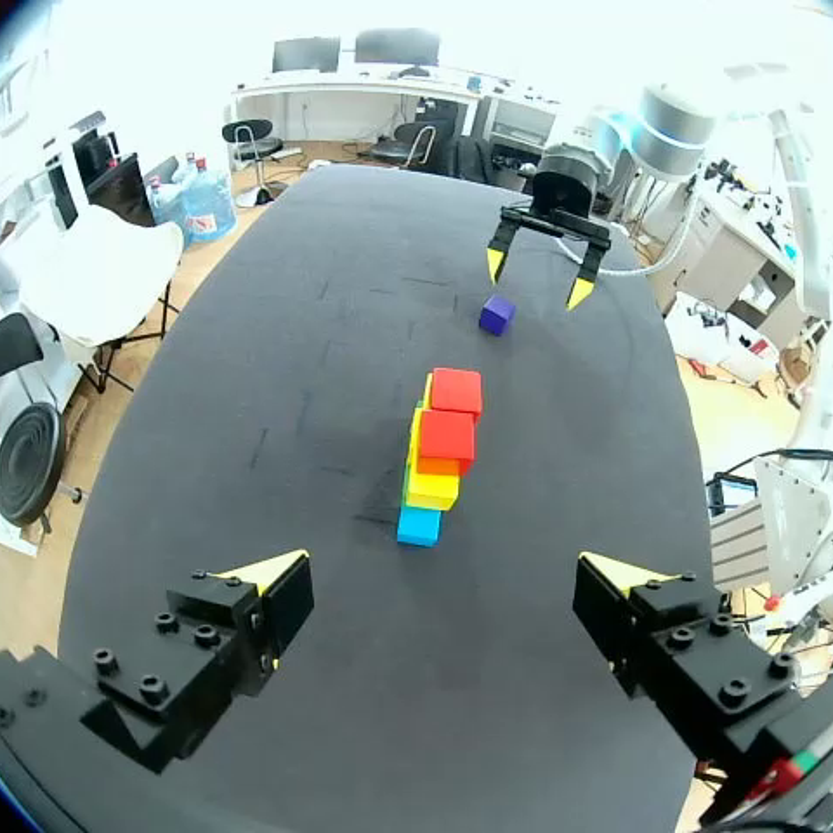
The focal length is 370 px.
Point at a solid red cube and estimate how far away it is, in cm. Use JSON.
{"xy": [457, 389], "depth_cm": 23.0}
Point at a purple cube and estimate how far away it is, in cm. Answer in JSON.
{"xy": [497, 316], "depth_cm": 39.6}
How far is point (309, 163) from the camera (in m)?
2.105
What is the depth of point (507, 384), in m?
0.386
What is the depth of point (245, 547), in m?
0.263
